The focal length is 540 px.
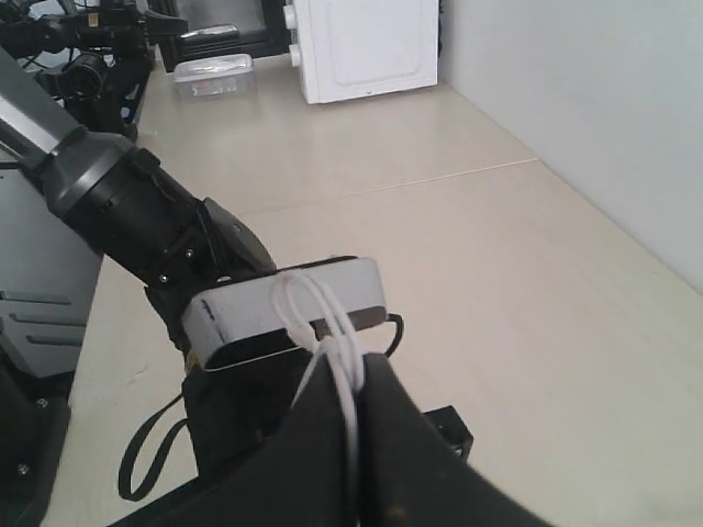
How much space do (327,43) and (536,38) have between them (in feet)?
1.43

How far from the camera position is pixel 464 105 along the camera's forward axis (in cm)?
111.5

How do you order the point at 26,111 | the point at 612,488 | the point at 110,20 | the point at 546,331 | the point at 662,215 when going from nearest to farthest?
the point at 26,111 → the point at 612,488 → the point at 546,331 → the point at 662,215 → the point at 110,20

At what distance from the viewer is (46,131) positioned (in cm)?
31.5

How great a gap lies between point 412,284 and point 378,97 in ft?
2.10

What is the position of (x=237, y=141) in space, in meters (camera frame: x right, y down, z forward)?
(-0.222, -0.202, 1.073)

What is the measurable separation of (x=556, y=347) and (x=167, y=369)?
1.379 feet

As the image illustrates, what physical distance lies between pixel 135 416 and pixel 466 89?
0.90 m

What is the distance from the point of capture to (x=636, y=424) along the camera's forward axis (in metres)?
0.50

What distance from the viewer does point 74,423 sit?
550mm

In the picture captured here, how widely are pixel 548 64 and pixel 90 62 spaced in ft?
2.63

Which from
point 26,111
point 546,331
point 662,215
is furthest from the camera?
point 662,215

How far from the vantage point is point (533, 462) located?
475 millimetres

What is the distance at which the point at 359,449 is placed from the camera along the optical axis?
0.10m

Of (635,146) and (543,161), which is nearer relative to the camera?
(635,146)

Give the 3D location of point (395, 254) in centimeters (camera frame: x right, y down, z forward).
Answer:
(6.2, 1.5, 73.0)

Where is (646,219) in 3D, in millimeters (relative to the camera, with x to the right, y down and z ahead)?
(375, -30, 690)

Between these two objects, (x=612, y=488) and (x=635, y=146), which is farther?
(x=635, y=146)

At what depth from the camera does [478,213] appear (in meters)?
0.79

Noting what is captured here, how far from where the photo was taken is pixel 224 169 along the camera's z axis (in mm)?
977

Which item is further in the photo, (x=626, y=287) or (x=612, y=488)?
(x=626, y=287)

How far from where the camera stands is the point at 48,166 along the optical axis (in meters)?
0.32

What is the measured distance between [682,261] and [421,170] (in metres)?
0.41
